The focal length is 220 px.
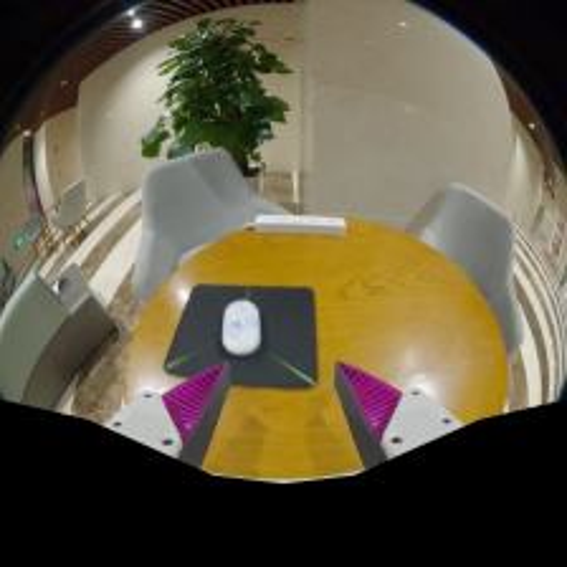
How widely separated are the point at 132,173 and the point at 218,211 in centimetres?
391.9

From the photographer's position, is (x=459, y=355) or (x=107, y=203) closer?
(x=459, y=355)

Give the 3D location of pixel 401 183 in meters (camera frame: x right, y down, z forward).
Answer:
(0.577, -0.488, 0.898)

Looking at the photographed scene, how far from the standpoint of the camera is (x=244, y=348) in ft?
1.04

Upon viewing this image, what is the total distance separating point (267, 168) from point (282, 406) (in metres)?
3.68

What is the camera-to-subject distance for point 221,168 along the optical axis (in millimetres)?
985

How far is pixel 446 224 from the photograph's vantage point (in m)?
0.83

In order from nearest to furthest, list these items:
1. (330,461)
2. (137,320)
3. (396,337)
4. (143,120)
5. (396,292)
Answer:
(330,461) → (396,337) → (396,292) → (137,320) → (143,120)

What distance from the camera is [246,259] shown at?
19.52 inches

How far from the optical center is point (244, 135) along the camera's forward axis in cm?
113.0

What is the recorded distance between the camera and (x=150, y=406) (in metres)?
0.08

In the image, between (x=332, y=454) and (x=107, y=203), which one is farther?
(x=107, y=203)

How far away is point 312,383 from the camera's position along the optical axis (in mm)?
296

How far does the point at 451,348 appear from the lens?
31.4 centimetres

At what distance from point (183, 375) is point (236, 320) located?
12.7 centimetres

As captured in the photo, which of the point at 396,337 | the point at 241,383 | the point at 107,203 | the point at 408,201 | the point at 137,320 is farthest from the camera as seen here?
the point at 107,203

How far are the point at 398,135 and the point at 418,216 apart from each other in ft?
1.57

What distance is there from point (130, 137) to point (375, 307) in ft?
15.60

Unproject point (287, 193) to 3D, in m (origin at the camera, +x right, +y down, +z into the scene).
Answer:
(0.046, -1.173, 2.758)

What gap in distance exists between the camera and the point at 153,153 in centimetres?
120.2

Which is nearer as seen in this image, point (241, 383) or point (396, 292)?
point (241, 383)

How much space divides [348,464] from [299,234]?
1.684 feet

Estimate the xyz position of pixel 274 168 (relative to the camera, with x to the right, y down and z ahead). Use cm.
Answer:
(-15.0, -188.4, 330.9)
